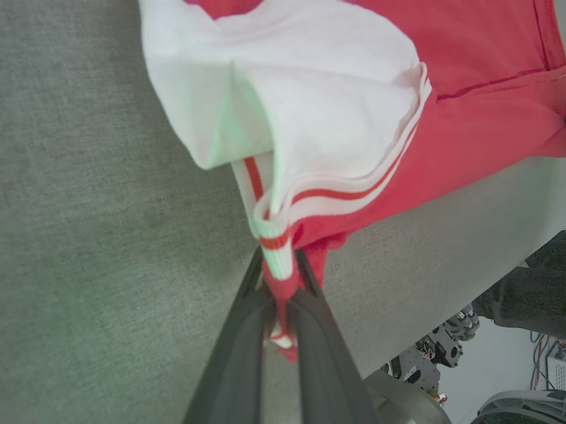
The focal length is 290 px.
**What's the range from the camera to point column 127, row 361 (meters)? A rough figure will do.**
0.13 m

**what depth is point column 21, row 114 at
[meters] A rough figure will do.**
0.10 m

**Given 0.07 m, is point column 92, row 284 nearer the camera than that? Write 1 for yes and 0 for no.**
0

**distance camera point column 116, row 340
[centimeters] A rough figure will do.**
13 cm

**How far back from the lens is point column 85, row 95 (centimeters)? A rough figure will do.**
11 cm

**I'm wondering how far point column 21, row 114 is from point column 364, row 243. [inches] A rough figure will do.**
7 in

